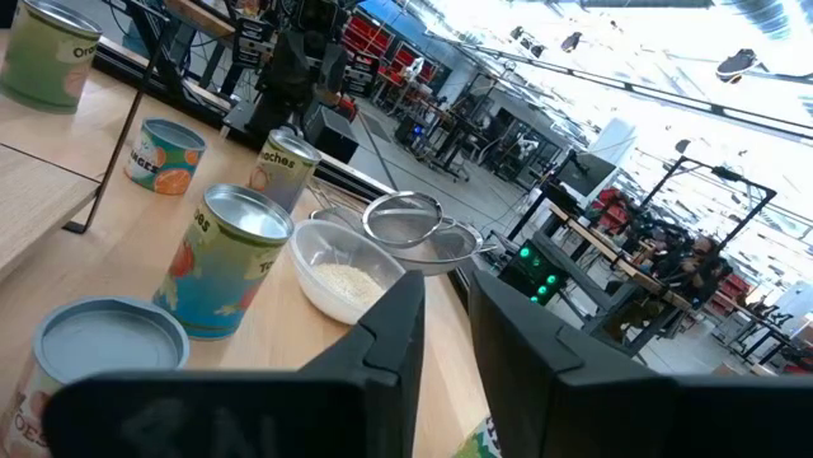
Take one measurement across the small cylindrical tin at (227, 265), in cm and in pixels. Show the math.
Real span: about 6.0 cm
Opposite edges: (182, 239), (260, 284)
Span in the image = sqrt((260 - 182)^2 + (284 - 239)^2) = 90 px
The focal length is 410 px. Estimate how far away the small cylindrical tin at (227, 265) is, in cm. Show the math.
Distance from the camera = focal length * real span / span in the image = 410 * 6.0 / 90 = 27.3 cm
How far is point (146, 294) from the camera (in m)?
0.308
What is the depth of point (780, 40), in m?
3.170
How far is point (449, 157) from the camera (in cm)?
533.3
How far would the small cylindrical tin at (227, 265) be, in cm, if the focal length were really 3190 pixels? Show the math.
Distance from the camera = focal length * real span / span in the image = 3190 * 6.0 / 90 = 212.7 cm
